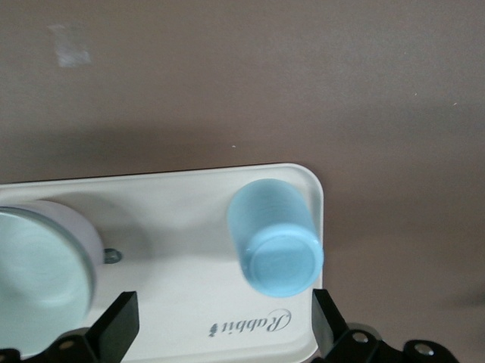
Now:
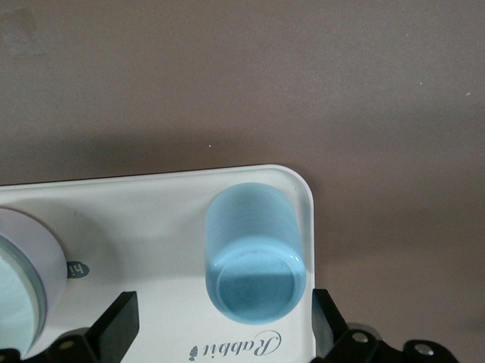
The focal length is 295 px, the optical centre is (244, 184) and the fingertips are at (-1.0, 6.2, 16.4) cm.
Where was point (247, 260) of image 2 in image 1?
[275, 243]
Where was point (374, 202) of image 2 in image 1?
[374, 195]
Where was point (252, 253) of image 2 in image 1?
[280, 237]
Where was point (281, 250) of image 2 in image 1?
[304, 234]
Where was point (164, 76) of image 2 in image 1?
[195, 85]
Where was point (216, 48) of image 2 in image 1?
[241, 61]
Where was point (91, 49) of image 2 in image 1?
[131, 60]
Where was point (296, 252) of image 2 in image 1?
[316, 236]
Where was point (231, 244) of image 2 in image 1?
[262, 230]
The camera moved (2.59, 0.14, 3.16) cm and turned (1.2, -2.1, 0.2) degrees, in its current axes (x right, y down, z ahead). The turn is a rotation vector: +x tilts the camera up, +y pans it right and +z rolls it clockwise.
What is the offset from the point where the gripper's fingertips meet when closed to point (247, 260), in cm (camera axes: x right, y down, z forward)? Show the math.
Same point in image 1: (275, 243)
Lens distortion: small
With the camera's turn undone = (275, 243) rotated by (-1.2, 2.1, -0.2) degrees = (286, 250)
Shift in x = 286 − 247 = 39 px
Pixels from centre = 286 − 244 = 42 px
Depth = (focal length × move right − pixels from centre × move ahead) ÷ shift = (295 × 2.59 − 42 × 3.16) ÷ 39 = (764.05 − 132.72) ÷ 39 = 631.33 ÷ 39 = 16.2 cm
Right of the camera = (x − centre x) × depth ÷ focal length = (247 − 244) × 16.2 ÷ 295 = 0.2 cm
Down from the camera = (y − centre y) × depth ÷ focal length = (260 − 184) × 16.2 ÷ 295 = 4.2 cm
From the fingertips = (right, down, depth) − fingertips = (0.2, 4.2, 16.2) − (-1.0, 6.2, 16.4) = (1.2, -2.0, -0.2) cm
Is that point where the fingertips would close? no
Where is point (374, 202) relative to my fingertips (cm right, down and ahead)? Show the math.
Same point in image 1: (374, 195)
Lens distortion: small
With the camera's turn undone = (374, 195) rotated by (-1.2, 2.1, -0.2) degrees = (387, 201)
Shift in x = 387 − 374 = 13 px
Pixels from centre = 387 − 244 = 143 px
Depth = (focal length × move right − pixels from centre × move ahead) ÷ shift = (295 × 2.59 − 143 × 3.16) ÷ 13 = (764.05 − 451.88) ÷ 13 = 312.17 ÷ 13 = 24.0 cm
Right of the camera = (x − centre x) × depth ÷ focal length = (374 − 244) × 24.0 ÷ 295 = 10.6 cm
Down from the camera = (y − centre y) × depth ÷ focal length = (202 − 184) × 24.0 ÷ 295 = 1.5 cm
From the fingertips = (right, down, depth) − fingertips = (10.6, 1.5, 24.0) − (-1.0, 6.2, 16.4) = (11.6, -4.7, 7.6) cm
Is that point where the fingertips would close? no
